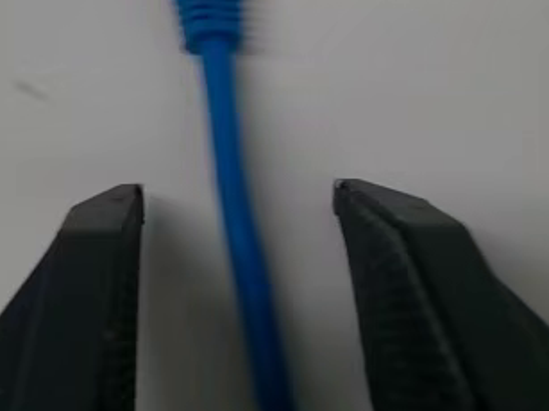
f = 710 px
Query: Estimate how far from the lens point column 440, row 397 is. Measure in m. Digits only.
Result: 0.069
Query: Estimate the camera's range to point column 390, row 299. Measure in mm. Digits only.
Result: 81
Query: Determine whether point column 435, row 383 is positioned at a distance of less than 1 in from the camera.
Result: no
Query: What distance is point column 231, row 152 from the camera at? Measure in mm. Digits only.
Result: 104
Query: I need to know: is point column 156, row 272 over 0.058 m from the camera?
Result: yes
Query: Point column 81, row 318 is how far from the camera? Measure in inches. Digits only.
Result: 2.6
